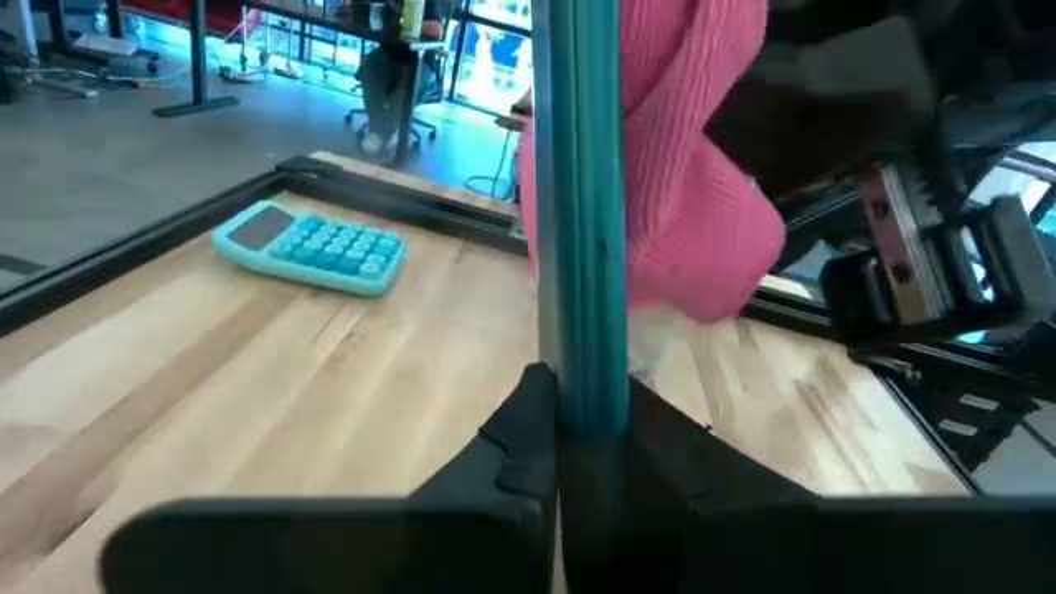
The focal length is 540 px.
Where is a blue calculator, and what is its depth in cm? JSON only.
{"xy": [306, 248], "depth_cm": 48.1}
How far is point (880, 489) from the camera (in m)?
0.423
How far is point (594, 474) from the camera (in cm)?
8.3
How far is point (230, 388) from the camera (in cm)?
35.0
